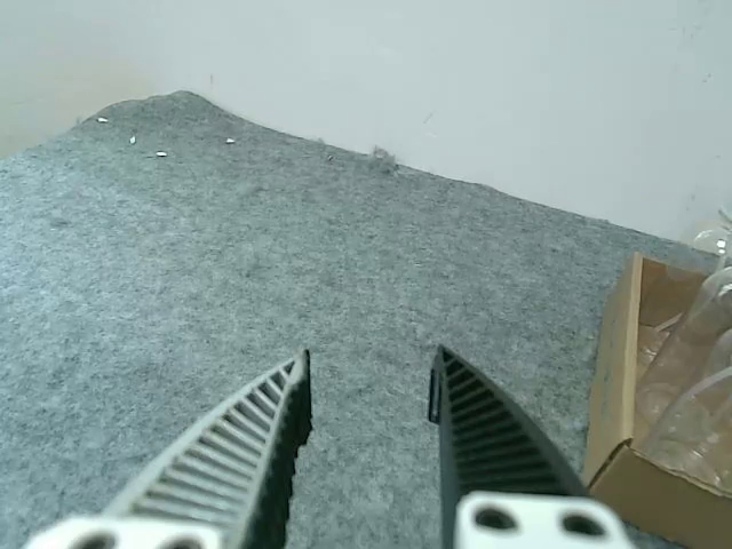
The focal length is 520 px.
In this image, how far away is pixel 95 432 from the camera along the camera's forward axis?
27.1 cm

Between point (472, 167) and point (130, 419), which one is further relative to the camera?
point (472, 167)

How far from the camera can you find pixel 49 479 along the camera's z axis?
25.1 centimetres

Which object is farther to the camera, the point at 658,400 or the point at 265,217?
the point at 265,217

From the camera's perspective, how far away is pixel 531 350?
0.340 m

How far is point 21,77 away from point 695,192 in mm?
840

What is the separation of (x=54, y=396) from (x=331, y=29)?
391mm

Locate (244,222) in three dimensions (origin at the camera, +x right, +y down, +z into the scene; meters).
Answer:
(-0.100, -0.046, 0.430)

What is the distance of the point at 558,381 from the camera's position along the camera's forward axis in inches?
12.69

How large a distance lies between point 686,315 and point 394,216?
23.9cm

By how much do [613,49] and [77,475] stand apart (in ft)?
1.493

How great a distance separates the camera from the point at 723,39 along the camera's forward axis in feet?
1.197

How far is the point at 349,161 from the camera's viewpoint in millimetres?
518

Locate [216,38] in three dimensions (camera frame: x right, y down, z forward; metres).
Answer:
(-0.157, -0.255, 0.552)

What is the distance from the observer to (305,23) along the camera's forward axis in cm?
49.9

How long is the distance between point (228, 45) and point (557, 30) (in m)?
0.334

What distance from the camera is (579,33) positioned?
1.326ft

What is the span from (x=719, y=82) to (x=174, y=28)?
524mm

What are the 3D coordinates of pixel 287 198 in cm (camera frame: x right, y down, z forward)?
(-6.8, -7.1, 46.1)

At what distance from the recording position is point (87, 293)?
13.97 inches

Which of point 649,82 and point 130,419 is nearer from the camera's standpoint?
point 130,419
